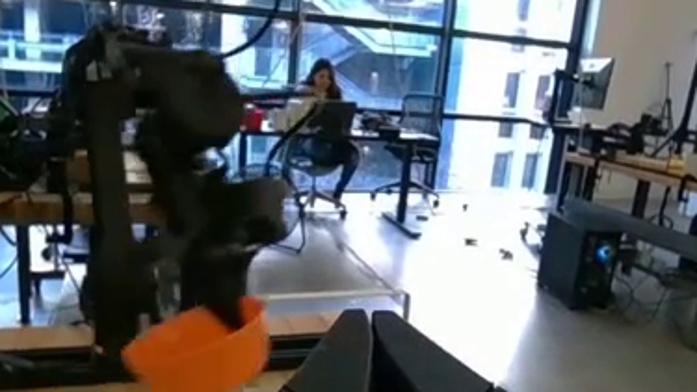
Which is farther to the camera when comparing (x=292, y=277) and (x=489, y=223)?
(x=489, y=223)

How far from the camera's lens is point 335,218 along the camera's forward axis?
500.1cm

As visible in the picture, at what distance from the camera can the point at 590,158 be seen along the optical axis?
376.9 centimetres

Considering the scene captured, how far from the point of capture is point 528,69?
17.614 ft

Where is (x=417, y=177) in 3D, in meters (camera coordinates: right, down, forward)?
(0.593, -0.155, 5.338)

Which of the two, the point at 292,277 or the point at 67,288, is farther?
the point at 292,277

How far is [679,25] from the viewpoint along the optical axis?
16.955 feet

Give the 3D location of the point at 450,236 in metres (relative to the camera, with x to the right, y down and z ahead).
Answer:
(0.820, 0.335, 4.922)

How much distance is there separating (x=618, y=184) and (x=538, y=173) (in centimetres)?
138.0

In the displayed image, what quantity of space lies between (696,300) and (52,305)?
3375mm

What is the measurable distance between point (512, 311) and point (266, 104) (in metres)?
2.216

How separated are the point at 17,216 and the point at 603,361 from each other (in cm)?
264.5

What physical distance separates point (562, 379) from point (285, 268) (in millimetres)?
1746

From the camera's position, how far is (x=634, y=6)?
5123 millimetres

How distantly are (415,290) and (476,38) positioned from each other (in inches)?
99.16

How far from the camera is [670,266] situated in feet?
12.168

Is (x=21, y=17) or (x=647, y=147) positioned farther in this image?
(x=21, y=17)

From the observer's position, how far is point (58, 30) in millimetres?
4293

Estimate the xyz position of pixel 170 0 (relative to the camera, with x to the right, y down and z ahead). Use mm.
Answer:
(-1316, -1430, 4511)

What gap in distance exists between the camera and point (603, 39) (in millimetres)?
5135

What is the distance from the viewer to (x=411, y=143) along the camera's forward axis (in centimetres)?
486.0

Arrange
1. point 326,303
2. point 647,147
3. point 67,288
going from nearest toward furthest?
point 67,288
point 326,303
point 647,147

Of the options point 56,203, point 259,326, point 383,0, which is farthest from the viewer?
point 383,0
